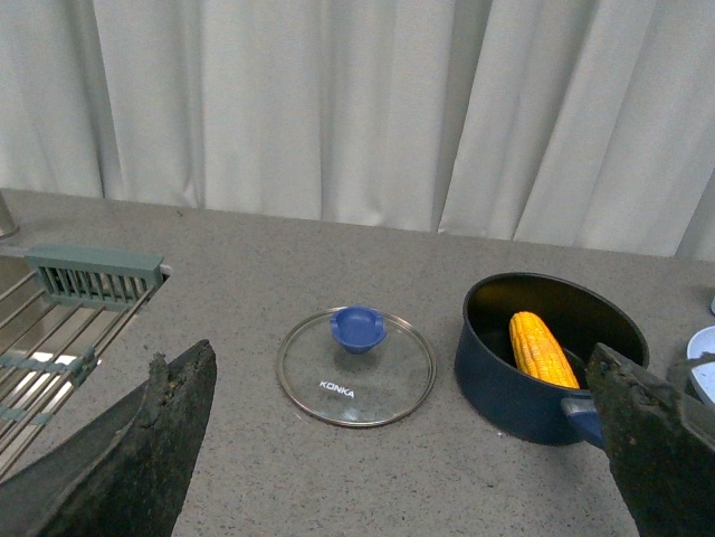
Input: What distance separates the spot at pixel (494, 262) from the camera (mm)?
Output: 677 millimetres
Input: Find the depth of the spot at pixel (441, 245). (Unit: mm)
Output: 710 millimetres
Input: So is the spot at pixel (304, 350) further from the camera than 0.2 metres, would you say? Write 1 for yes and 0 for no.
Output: 1
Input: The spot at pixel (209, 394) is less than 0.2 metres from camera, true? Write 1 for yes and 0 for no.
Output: 1
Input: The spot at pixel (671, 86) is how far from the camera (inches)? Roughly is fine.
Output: 23 inches
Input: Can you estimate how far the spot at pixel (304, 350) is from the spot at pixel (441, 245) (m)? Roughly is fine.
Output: 0.32 metres
